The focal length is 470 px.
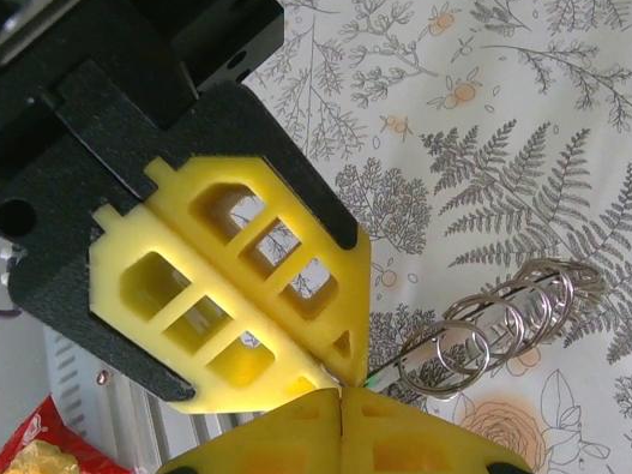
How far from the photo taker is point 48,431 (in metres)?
0.304

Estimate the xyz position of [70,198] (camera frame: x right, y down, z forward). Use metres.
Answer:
(-0.039, -0.006, 0.076)

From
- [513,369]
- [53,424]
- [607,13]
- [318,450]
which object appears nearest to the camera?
[318,450]

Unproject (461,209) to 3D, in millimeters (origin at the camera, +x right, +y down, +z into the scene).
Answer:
(81, -15, 258)

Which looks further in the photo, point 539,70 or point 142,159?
point 539,70

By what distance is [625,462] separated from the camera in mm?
194

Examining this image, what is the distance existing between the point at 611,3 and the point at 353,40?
0.522ft

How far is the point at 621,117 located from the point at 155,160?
250mm

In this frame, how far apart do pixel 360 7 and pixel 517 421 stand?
28.6cm

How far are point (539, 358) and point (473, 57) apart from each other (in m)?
0.181

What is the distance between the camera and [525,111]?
0.851 ft

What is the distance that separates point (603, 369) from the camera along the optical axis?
207 millimetres

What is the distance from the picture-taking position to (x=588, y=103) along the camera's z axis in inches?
9.66

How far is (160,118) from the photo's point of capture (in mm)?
75

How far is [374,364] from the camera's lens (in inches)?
9.94

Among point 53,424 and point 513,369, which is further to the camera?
point 53,424

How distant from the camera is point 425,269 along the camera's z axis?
10.10 inches

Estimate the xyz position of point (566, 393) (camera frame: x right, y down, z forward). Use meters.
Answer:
(0.116, 0.072, 0.210)

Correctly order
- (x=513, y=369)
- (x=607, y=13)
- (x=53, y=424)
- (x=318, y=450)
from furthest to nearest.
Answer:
(x=53, y=424) → (x=607, y=13) → (x=513, y=369) → (x=318, y=450)

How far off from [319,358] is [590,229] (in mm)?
190

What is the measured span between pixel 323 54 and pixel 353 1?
0.152 ft

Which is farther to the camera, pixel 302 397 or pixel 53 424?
pixel 53 424

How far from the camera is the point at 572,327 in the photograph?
0.217 meters
